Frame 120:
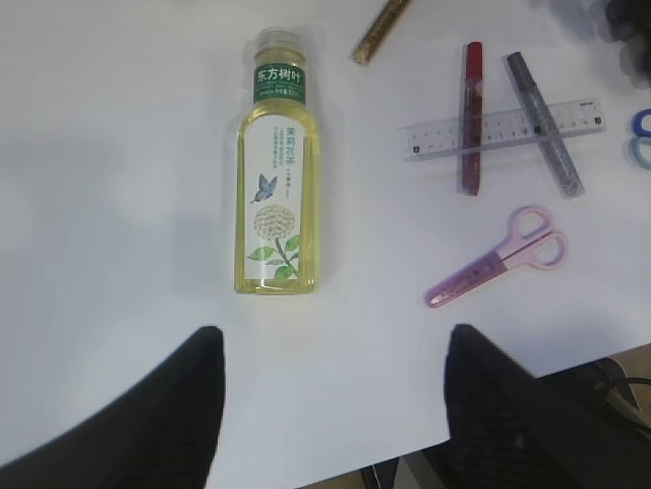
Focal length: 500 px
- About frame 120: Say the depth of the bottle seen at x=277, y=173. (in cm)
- about 35.5 centimeters
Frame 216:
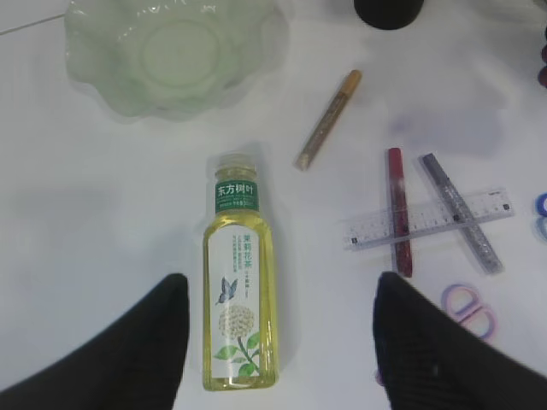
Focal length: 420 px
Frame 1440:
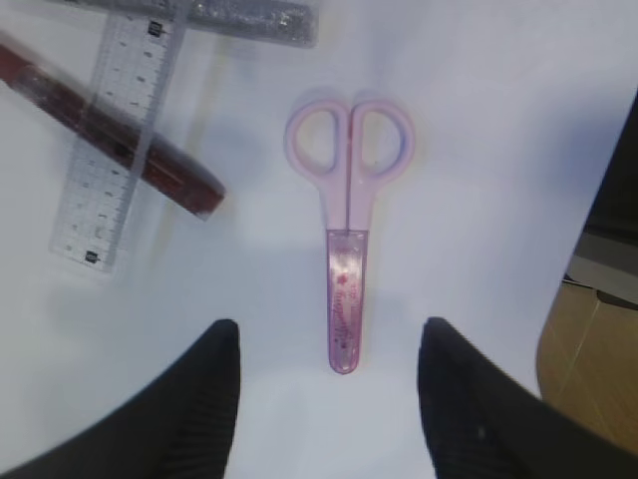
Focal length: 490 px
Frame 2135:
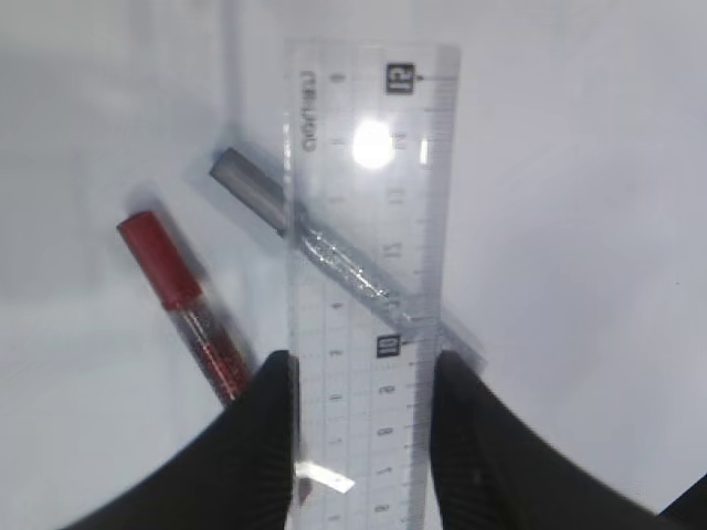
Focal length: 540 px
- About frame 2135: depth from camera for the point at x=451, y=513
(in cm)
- about 9.7 centimeters
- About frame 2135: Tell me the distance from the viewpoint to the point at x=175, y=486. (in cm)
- about 7.0 centimeters
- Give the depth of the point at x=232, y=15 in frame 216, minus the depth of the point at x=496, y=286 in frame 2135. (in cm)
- 26.9 centimeters
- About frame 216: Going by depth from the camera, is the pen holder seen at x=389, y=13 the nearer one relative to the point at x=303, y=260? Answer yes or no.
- no
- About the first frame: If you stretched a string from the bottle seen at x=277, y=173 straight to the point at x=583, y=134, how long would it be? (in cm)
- about 25.7 centimeters
